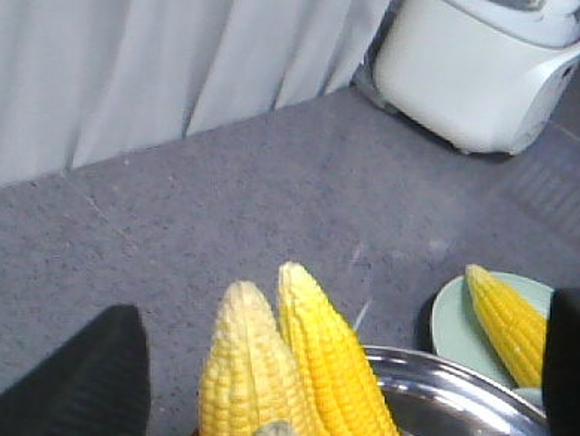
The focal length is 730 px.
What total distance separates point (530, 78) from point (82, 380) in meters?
0.781

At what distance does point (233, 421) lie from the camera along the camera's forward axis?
0.287 metres

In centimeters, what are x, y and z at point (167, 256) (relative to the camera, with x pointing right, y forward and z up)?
(-10.0, 62.0, -3.1)

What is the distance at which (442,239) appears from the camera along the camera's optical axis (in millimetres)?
752

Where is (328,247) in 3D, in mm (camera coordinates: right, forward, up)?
(36, 689, -27)

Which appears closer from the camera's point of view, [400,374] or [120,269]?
[400,374]

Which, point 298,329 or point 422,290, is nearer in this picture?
point 298,329

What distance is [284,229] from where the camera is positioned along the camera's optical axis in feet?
2.265

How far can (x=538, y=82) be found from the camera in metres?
0.805

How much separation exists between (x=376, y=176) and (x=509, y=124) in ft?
0.550

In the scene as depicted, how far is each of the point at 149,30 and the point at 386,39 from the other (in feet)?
1.022

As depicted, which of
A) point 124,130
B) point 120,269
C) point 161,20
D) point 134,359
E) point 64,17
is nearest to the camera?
point 134,359

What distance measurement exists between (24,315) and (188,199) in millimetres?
196

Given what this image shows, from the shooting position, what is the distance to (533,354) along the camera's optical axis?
1.886ft

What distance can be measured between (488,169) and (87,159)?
489 millimetres

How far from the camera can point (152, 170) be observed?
2.309ft

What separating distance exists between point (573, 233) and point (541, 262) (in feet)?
0.309

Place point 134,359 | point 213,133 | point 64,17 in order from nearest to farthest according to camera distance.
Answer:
point 134,359 < point 64,17 < point 213,133

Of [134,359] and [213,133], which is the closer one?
[134,359]

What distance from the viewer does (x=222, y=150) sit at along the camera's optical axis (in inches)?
30.13

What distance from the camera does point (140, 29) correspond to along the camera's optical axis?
62.1 centimetres

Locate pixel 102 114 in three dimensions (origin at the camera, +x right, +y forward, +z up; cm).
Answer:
(-15.8, 63.2, 8.8)

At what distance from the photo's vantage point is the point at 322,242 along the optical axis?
69.0cm
